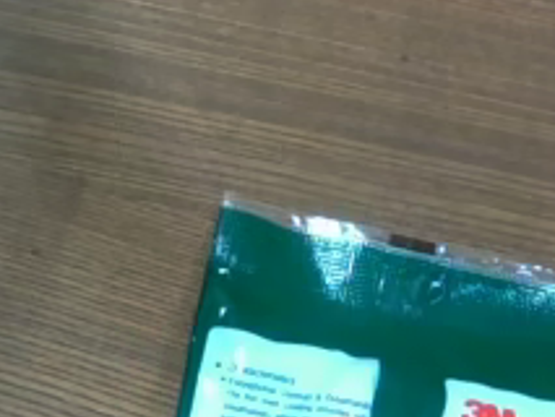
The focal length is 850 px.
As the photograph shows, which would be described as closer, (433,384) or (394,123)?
(433,384)

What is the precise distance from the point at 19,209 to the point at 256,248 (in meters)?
0.076

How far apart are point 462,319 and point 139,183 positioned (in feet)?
0.357

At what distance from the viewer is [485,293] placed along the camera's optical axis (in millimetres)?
279

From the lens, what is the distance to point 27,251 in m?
0.259

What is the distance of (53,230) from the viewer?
0.263 m

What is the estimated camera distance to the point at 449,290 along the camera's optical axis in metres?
0.275

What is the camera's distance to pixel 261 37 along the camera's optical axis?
300 mm

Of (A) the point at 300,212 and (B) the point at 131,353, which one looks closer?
(B) the point at 131,353

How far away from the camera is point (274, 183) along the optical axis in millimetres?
284

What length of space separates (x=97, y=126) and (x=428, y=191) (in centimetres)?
11.1

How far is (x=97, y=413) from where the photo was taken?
247mm

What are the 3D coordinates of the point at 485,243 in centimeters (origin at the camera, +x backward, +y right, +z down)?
(-29.2, 6.6, 1.2)

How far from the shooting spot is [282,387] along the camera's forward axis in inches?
9.75

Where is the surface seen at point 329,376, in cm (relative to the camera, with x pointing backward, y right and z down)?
(-25.1, 1.5, 4.9)

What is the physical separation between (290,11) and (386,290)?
0.104m

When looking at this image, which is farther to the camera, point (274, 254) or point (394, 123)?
point (394, 123)

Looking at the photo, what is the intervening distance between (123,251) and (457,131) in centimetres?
12.0

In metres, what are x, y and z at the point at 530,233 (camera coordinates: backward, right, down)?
(-0.296, 0.080, 0.009)

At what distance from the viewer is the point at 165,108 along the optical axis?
0.285m

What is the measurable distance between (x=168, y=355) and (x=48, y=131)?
0.084 metres
